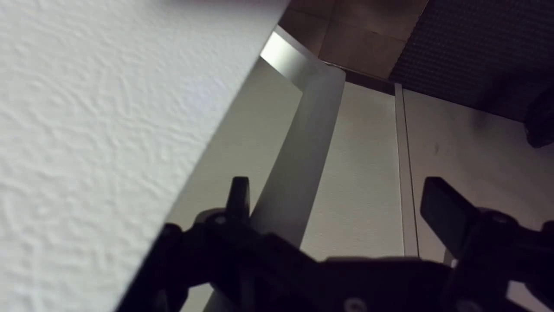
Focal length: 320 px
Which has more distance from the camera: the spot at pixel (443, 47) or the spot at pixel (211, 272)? the spot at pixel (443, 47)
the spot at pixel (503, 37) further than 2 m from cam no
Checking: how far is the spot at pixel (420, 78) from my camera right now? 1.53 m
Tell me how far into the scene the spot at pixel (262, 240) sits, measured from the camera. 0.10 m
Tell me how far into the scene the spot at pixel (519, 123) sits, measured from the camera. 1.58 m
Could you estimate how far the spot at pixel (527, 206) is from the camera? 1.19 m
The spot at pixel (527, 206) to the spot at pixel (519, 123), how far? 0.58 m
